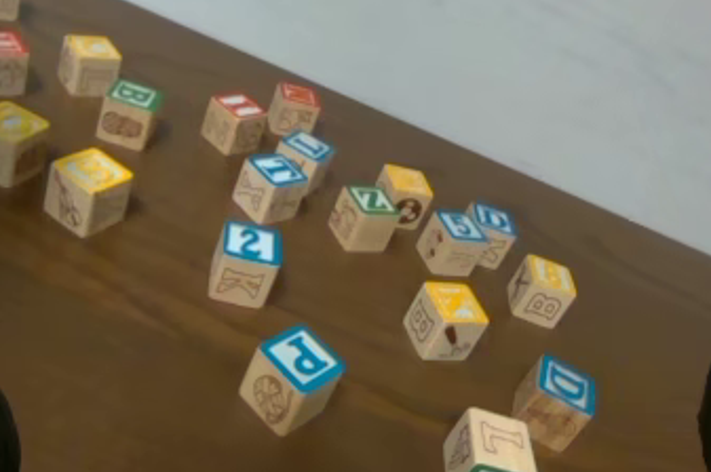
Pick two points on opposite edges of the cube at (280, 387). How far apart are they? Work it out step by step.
Physical size ≈ 4.1 cm
Edges: (257, 412), (324, 344)
Size in pixels = √((324 - 257)² + (412 - 344)²) = 95 px
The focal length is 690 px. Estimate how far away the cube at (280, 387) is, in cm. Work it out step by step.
Depth = focal length × physical size / size in pixels = 690 × 4.1 / 95 = 29.8 cm
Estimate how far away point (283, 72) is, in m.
0.615
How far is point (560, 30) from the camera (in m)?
0.569
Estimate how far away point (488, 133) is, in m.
0.621
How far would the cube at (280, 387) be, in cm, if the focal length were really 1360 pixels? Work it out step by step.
Depth = focal length × physical size / size in pixels = 1360 × 4.1 / 95 = 58.7 cm
